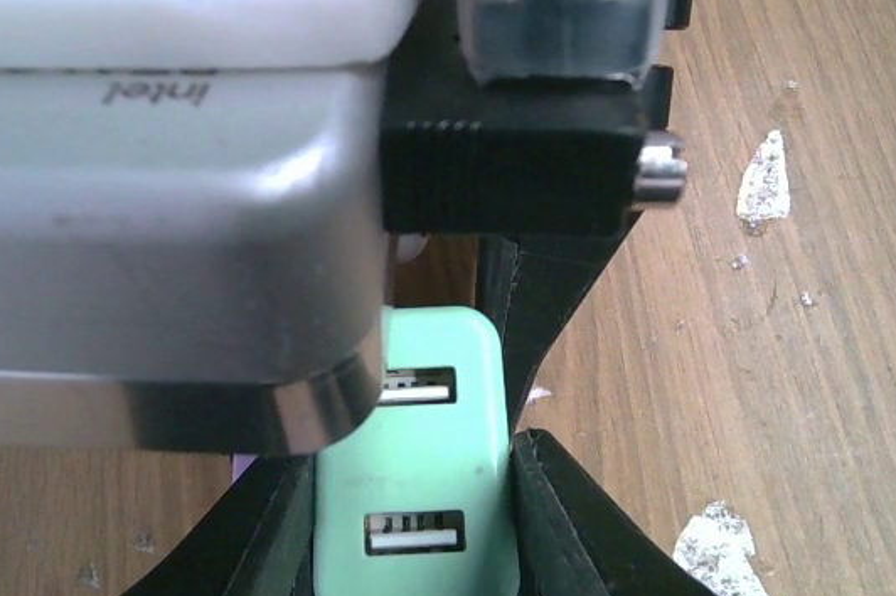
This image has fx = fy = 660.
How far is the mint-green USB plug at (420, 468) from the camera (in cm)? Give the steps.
Actual size ≈ 2.4 cm
Edge pixels: (316, 475), (508, 463)
Size in the image = √((508 − 316)² + (475 − 463)²) = 192 px
Depth = focal length × actual size / size in the image = 660 × 2.4 / 192 = 8.2 cm
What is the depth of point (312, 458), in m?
0.09
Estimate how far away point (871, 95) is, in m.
0.18
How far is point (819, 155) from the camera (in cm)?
17.5
